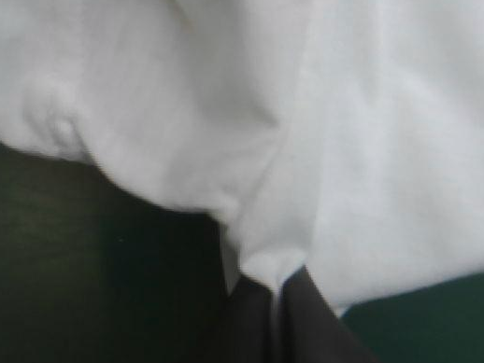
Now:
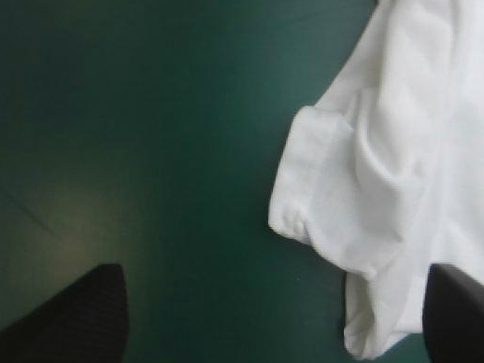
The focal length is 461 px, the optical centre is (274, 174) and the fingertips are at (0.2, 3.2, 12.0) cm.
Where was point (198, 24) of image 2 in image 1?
out of view
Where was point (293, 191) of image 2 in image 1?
[36, 52]
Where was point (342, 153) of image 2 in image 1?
out of view
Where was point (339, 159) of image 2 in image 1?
out of view
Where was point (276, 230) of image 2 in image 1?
[15, 147]
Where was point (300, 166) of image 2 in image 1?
out of view
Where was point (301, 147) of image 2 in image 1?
out of view
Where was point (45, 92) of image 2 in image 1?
out of view
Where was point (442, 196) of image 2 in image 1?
[376, 10]
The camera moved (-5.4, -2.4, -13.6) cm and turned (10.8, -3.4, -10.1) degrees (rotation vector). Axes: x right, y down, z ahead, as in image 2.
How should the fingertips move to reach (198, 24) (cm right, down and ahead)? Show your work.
In image 1: out of view, so can't triangulate
Estimated depth ≈ 26.9 cm
Right of the camera = (x − centre x) × depth / focal length = (198 − 274) × 26.9 / 461 = -4.4 cm
Down from the camera = (y − centre y) × depth / focal length = (24 − 174) × 26.9 / 461 = -8.8 cm
From the fingertips = (right, down, depth) − fingertips = (-4.4, -8.8, 26.9) − (0.2, 3.2, 12.0) = (-4.6, -12.0, 14.9) cm
Would the fingertips close on that exact spot? no
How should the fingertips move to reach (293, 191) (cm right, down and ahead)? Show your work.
In image 1: (36, 52)
Lens distortion: small
With the camera's turn undone = (36, 52) rotated by (-10.8, 3.4, 10.1) degrees = (94, 109)
Shift in x = 94 − 293 = -199 px
Pixels from centre = 94 − 274 = -180 px
Depth = (focal length × move right − pixels from centre × move ahead) / shift = (461 × (-5.4) − (-180) × (-13.6)) / (-199) = (-2489.4 − 2448) / (-199) = -4937.4 / (-199) = 24.8 cm
Right of the camera = (x − centre x) × depth / focal length = (293 − 274) × 24.8 / 461 = 1.0 cm
Down from the camera = (y − centre y) × depth / focal length = (191 − 174) × 24.8 / 461 = 0.9 cm
From the fingertips = (right, down, depth) − fingertips = (1.0, 0.9, 24.8) − (0.2, 3.2, 12.0) = (0.8, -2.3, 12.8) cm
Would the fingertips close on that exact spot? no
